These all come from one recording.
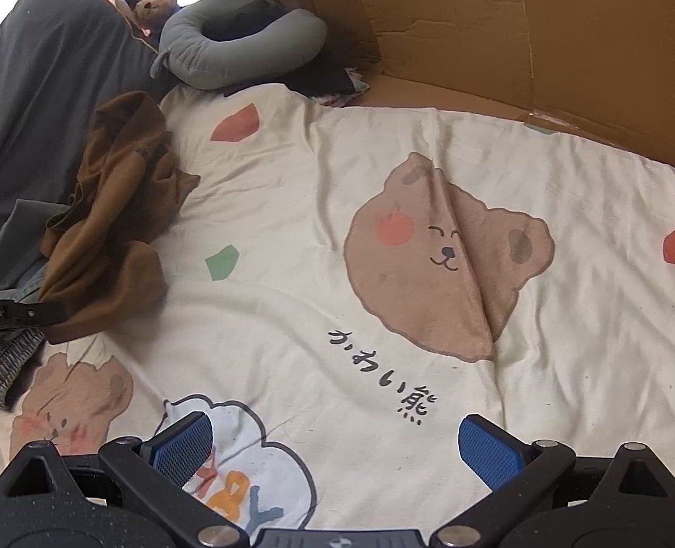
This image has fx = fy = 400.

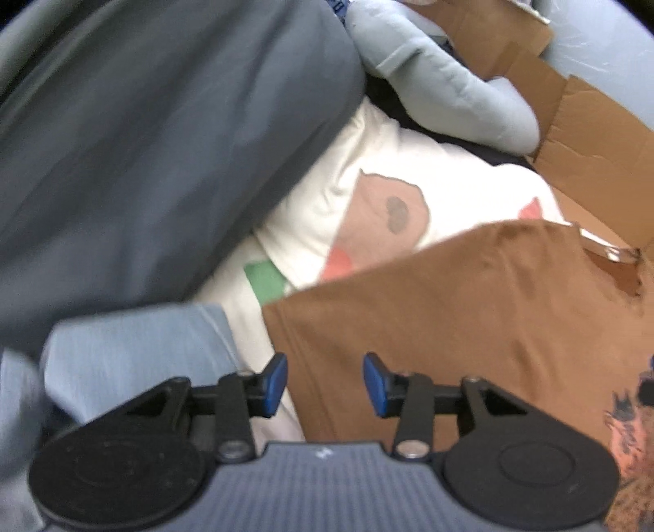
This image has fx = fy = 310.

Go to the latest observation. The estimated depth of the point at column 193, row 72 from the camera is 5.6 inches.
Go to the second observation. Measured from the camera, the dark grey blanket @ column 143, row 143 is 5.7 inches away.
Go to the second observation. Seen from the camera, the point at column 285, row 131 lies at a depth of 7.9 inches.
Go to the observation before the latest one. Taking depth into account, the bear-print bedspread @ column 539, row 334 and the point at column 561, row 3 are 13.5 inches apart.
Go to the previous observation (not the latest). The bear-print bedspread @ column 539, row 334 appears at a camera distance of 9.8 inches.
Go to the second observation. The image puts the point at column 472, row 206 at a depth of 9.5 inches.
